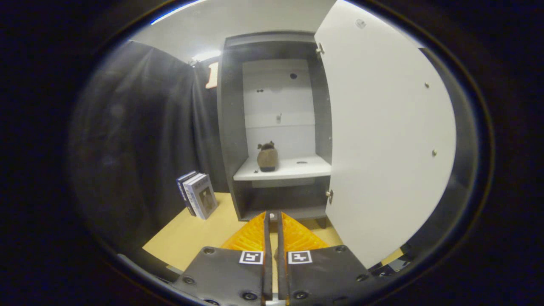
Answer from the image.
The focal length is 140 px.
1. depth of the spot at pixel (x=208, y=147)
~0.942m
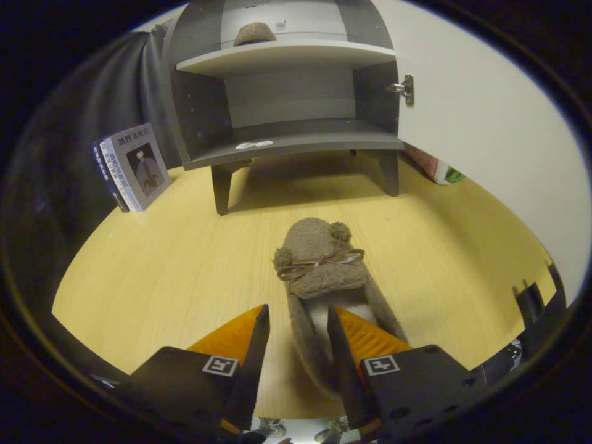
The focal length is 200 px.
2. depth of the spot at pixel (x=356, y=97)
~0.435m
